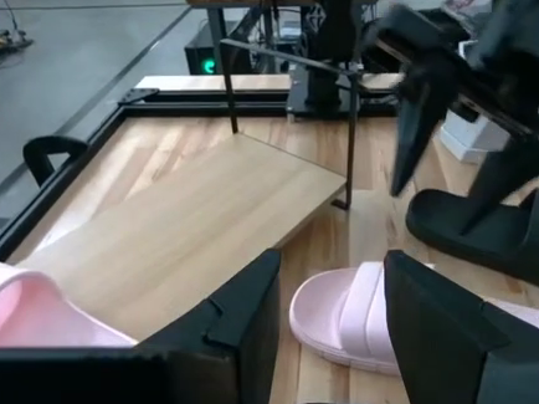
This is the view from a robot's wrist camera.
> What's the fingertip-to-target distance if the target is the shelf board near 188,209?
From the fingertips, the distance to the shelf board comes to 399mm.
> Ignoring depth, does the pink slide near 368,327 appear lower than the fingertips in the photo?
Yes.
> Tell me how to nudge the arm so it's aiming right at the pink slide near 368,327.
The alignment correction needed for the pink slide near 368,327 in the gripper's frame is 45mm to the right and 159mm down.
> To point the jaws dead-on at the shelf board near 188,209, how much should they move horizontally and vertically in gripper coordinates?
The sideways and vertical offset from the gripper's axis to the shelf board near 188,209 is 147mm to the left and 119mm down.
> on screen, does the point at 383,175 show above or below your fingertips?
In the image, the point at 383,175 is above the fingertips.
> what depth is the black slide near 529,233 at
The distance from the camera to the black slide near 529,233 is 406mm.
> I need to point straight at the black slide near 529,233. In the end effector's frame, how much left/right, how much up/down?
Aligning the claw with the black slide near 529,233 in the gripper frame takes 220mm to the right and 115mm down.
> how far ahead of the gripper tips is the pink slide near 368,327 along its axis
The pink slide near 368,327 lies ahead of the gripper tips, along the gripper axis, by 183mm.
